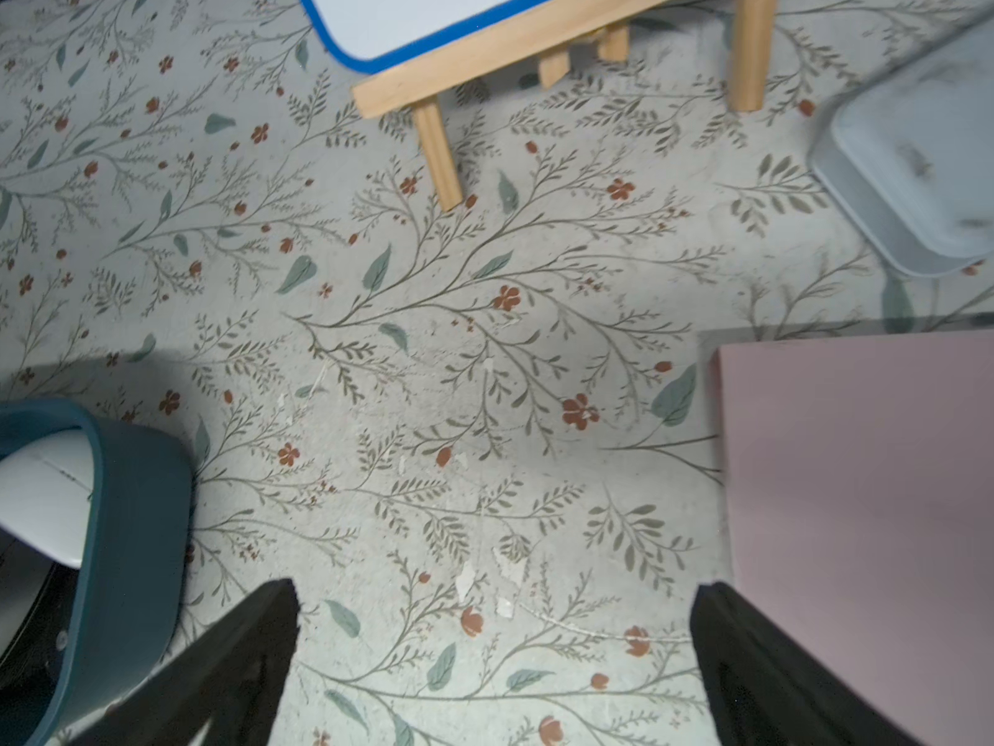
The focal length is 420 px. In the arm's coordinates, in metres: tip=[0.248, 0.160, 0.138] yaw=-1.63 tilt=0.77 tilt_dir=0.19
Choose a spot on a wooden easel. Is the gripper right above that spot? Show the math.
Wooden easel: pixel (543, 29)
Going straight down, the gripper lands at: (560, 541)
Error right in the image ≈ 0.009 m, ignoring height (the point only appears left of the landing spot because of the viewpoint)
Error up in the image ≈ 0.207 m
Image right, in the arm's axes = (cos(yaw), sin(yaw)) = (cos(-1.63), sin(-1.63)) = (-0.059, -0.998)
Image up, in the arm's axes = (-sin(yaw), cos(yaw)) = (0.998, -0.059)
Move = error right × image right + error up × image up = 0.009 × (-0.059, -0.998) + 0.207 × (0.998, -0.059) = (0.206, -0.021) m
New position = tip + move = (0.248, 0.160) + (0.206, -0.021) = (0.454, 0.139) m
Distance to move = √(0.206² + (-0.021)²) = 0.207 m
Lined up (within 0.02 m)? 0.207 ≥ 0.02, so no
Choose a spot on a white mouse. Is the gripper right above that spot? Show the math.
White mouse: pixel (34, 493)
Going straight down, the gripper lands at: (560, 541)
Error right in the image ≈ -0.281 m
Error up in the image ≈ 0.019 m
Image right, in the arm's axes = (cos(yaw), sin(yaw)) = (cos(-1.63), sin(-1.63)) = (-0.059, -0.998)
Image up, in the arm's axes = (-sin(yaw), cos(yaw)) = (0.998, -0.059)
Move = error right × image right + error up × image up = -0.281 × (-0.059, -0.998) + 0.019 × (0.998, -0.059) = (0.036, 0.279) m
New position = tip + move = (0.248, 0.160) + (0.036, 0.279) = (0.284, 0.439) m
Distance to move = √(0.036² + 0.279²) = 0.281 m
Lined up (within 0.02 m)? 0.281 ≥ 0.02, so no
